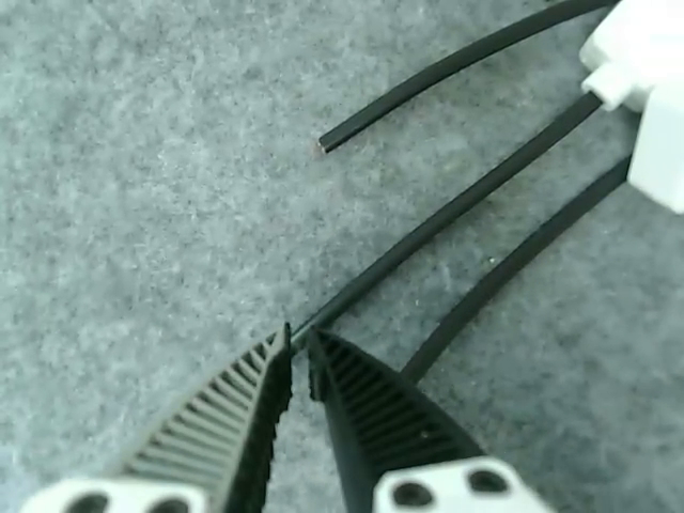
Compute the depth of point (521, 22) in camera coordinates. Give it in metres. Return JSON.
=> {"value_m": 0.132}
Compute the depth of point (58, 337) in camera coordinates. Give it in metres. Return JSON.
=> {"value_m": 0.146}
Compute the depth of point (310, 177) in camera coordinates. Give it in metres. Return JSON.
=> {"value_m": 0.140}
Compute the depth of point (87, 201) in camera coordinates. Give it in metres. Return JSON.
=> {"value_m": 0.142}
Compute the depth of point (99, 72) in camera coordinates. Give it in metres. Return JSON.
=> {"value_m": 0.140}
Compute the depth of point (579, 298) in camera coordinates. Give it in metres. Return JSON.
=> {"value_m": 0.136}
